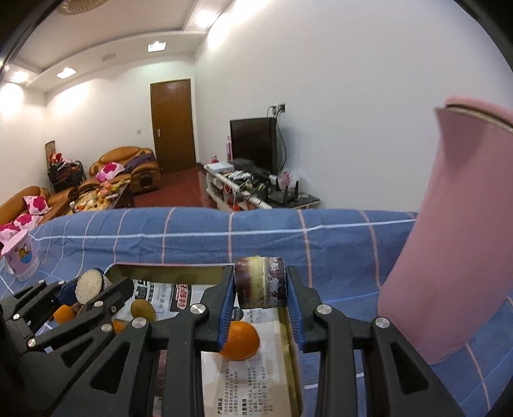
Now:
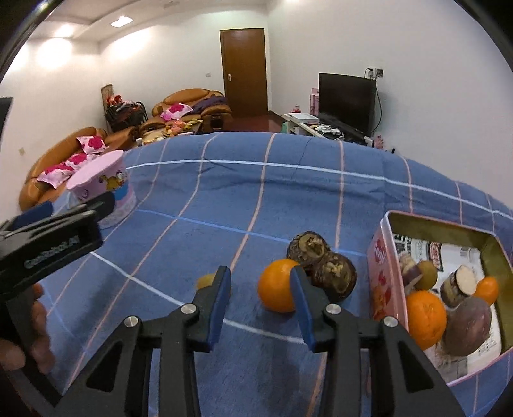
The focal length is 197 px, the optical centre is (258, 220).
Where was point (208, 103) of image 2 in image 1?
[137, 161]
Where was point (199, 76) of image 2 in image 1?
[131, 133]
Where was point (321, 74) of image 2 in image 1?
[231, 121]
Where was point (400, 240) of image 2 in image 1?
[142, 284]
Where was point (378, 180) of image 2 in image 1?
[138, 237]
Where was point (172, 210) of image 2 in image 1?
[50, 270]
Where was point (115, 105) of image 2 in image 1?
[56, 164]
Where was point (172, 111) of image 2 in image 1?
[106, 171]
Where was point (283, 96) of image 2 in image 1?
[209, 147]
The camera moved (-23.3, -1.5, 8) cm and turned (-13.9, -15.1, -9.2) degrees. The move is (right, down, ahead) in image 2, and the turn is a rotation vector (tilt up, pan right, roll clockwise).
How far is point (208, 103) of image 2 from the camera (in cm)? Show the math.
Same point in image 1: (137, 161)
Lens distortion: too large to triangulate
Depth ≈ 285.6 cm
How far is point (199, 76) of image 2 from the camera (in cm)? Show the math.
Same point in image 1: (131, 133)
Lens distortion: too large to triangulate
Depth ≈ 303.1 cm
